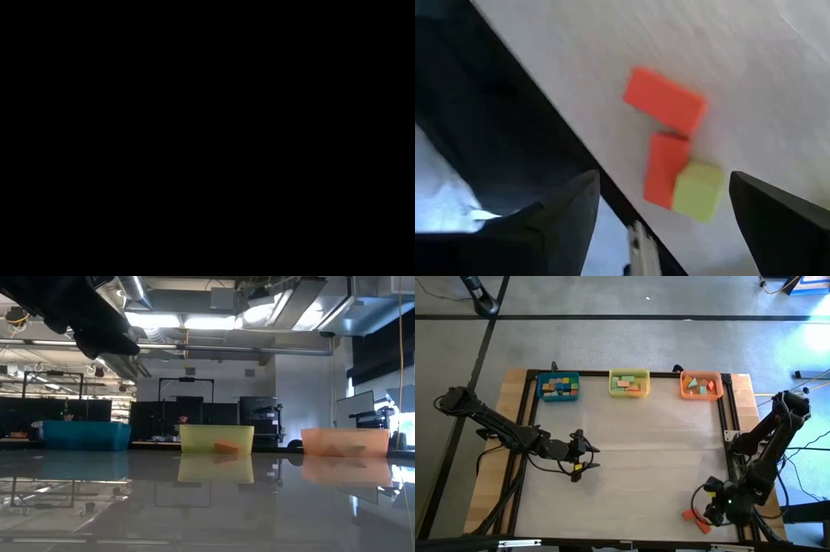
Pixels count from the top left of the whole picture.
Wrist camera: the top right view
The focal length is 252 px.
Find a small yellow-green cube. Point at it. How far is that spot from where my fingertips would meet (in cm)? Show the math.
Where the fingertips would meet: pixel (666, 180), depth ≈ 10.9 cm
Small yellow-green cube: pixel (697, 191), depth ≈ 18.0 cm
Ahead = object depth - fingertip depth = 18.0 - 10.9 = 7.1 cm
Right of the fingertips ≈ 2.9 cm
Down from the fingertips ≈ 2.0 cm
Total distance = √(ahead² + right² + down²) = √(7.1² + 2.9² + 2.0²) = 7.9 cm
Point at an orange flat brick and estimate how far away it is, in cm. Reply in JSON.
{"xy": [664, 100], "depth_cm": 18.9}
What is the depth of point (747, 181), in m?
0.094
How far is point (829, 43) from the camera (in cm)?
14.6
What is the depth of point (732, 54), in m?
0.173
